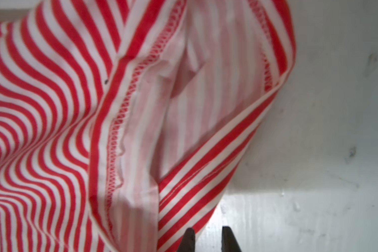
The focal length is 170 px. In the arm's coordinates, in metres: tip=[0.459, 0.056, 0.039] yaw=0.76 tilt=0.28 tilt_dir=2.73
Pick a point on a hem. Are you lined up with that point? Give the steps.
Hem: at (196, 177)
Spot straight below the gripper: (208, 216)
Error right in the picture ≈ -0.008 m
Error up in the picture ≈ 0.027 m
Picture right, in the arm's axes = (cos(yaw), sin(yaw)) = (cos(0.76), sin(0.76)) = (0.725, 0.689)
Picture up, in the arm's axes = (-sin(yaw), cos(yaw)) = (-0.689, 0.725)
Move = error right × picture right + error up × picture up = -0.008 × (0.725, 0.689) + 0.027 × (-0.689, 0.725) = (-0.024, 0.014) m
Goal = tip + move = (0.459, 0.056) + (-0.024, 0.014) = (0.435, 0.070) m
Distance to move = √((-0.024)² + 0.014²) = 0.028 m
Lined up (within 0.02 m)? 0.028 ≥ 0.02, so no
